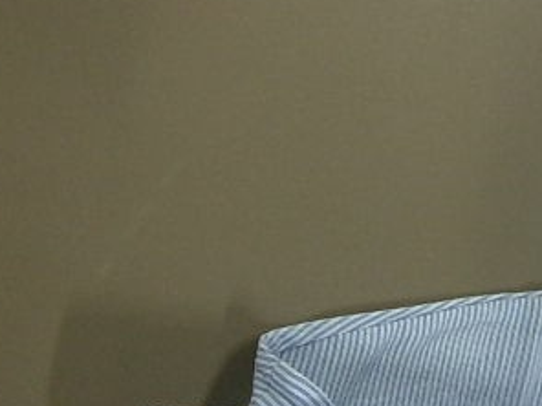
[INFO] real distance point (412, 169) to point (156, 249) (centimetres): 10
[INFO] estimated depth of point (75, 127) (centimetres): 28
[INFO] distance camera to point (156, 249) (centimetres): 28
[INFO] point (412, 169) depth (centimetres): 31
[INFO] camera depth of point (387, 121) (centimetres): 31
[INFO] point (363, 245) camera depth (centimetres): 30
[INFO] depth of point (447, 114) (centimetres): 31
